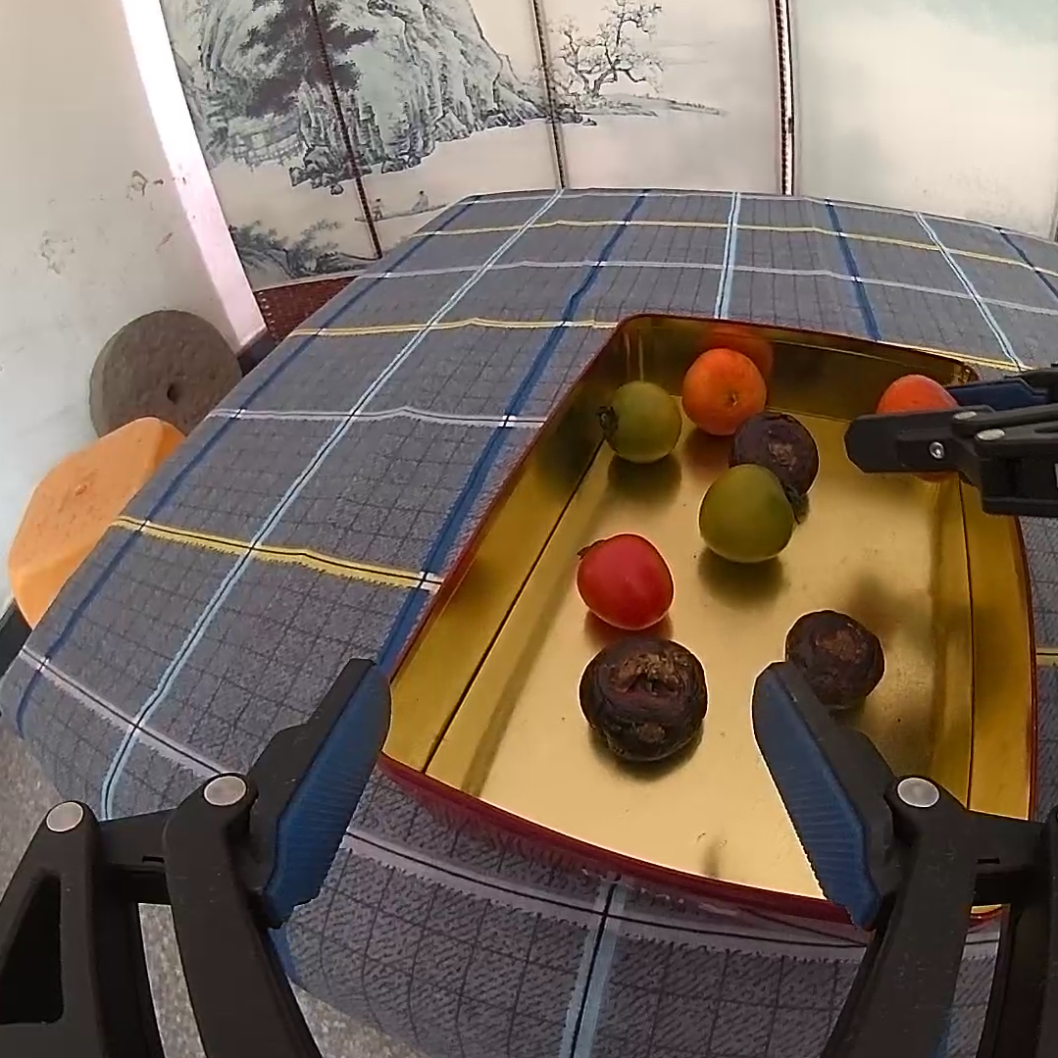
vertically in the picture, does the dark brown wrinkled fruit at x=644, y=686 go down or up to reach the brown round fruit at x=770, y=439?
up
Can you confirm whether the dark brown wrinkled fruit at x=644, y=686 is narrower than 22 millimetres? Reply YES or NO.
NO
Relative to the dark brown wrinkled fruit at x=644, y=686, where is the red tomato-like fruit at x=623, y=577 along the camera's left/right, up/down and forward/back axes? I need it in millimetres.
4 to the left, then 29 up, then 30 forward
